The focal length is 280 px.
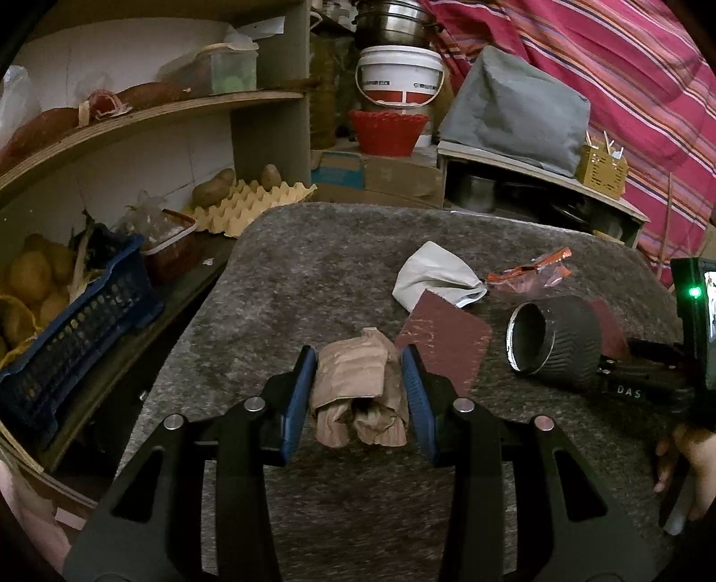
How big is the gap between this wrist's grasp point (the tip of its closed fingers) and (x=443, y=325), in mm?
82

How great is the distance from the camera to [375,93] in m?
0.763

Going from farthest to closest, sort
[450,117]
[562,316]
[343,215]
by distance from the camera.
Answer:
[450,117] → [343,215] → [562,316]

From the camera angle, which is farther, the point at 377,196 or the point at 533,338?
the point at 377,196

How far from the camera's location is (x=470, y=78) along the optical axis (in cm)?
65.9

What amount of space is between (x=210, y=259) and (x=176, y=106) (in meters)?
0.291

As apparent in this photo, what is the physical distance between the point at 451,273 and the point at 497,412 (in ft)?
0.436

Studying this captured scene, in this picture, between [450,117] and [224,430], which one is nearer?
[224,430]

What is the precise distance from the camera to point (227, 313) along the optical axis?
0.754 ft

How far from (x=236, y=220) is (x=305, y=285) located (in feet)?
1.246

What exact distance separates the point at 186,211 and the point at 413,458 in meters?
0.696

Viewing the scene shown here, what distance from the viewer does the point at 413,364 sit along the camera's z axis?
0.102m

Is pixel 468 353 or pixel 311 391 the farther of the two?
pixel 468 353

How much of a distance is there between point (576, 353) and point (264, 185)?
74.8 centimetres

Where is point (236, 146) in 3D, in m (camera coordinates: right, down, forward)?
(-0.369, -0.421, 0.703)

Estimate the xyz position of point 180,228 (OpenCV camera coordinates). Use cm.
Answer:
(-30.4, -9.9, 39.7)

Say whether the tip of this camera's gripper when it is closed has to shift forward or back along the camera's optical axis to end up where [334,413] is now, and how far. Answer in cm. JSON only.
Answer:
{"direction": "back", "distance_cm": 3.7}

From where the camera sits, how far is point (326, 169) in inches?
27.63

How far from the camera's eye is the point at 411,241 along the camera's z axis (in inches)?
12.90

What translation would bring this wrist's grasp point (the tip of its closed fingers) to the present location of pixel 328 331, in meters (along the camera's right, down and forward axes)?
(-0.024, 0.002, 0.088)

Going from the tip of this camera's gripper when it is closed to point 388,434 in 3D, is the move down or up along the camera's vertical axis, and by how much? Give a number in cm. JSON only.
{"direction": "down", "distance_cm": 2.6}

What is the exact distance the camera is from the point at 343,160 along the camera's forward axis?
2.220ft

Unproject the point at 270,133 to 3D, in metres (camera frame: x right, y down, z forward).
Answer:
(-0.239, -0.417, 0.651)

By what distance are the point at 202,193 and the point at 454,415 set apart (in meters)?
0.682

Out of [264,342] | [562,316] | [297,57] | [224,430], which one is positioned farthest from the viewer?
[297,57]

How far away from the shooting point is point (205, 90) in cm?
37.2

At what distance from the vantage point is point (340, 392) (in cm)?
9.5
